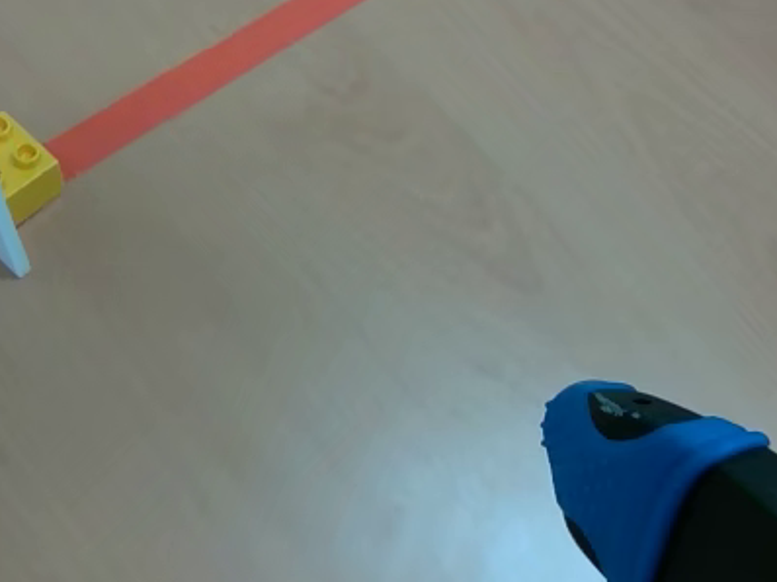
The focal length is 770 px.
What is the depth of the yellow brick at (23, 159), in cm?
27.7
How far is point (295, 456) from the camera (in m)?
0.28
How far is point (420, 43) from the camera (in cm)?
34.2
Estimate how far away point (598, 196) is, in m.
0.33
